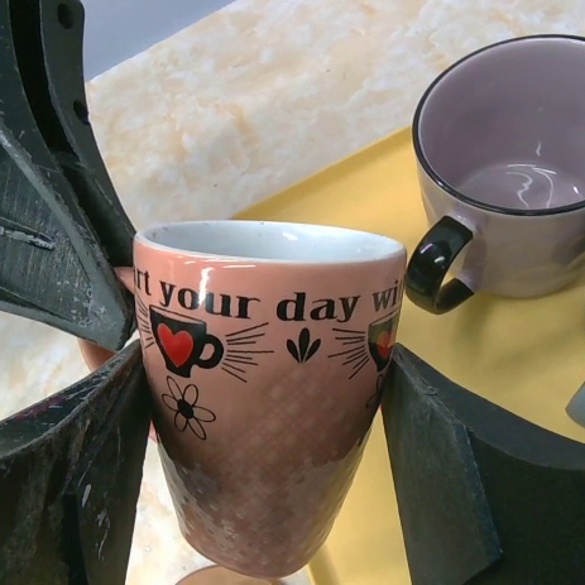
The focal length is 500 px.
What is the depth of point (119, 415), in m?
0.101
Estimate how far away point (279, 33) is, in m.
0.394
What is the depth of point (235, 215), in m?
0.313
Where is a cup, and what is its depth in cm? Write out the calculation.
Location: (537, 126)
Endpoints: (533, 295), (542, 35)
Span in pixels = √((542 − 533)² + (295 − 35)²) = 260 px
Actual span ≈ 11.4 cm
Depth = focal length × actual span / span in pixels = 500 × 11.4 / 260 = 21.9 cm
